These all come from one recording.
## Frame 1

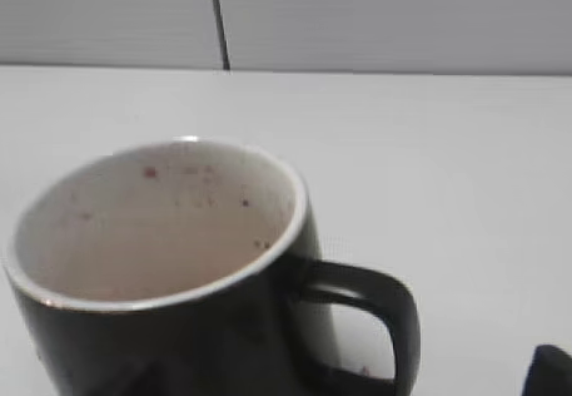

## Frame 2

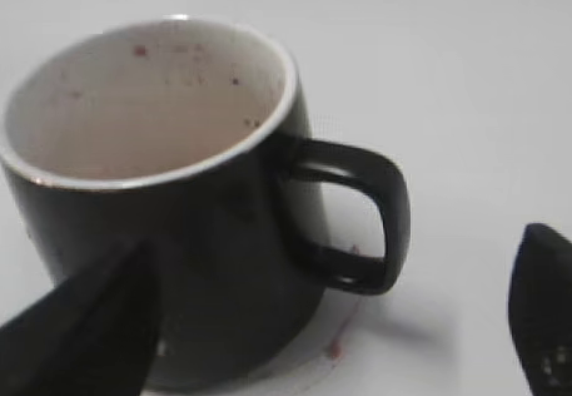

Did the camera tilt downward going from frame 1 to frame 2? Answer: yes
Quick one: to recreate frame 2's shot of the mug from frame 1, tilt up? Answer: no
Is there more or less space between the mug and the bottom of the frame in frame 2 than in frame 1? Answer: more
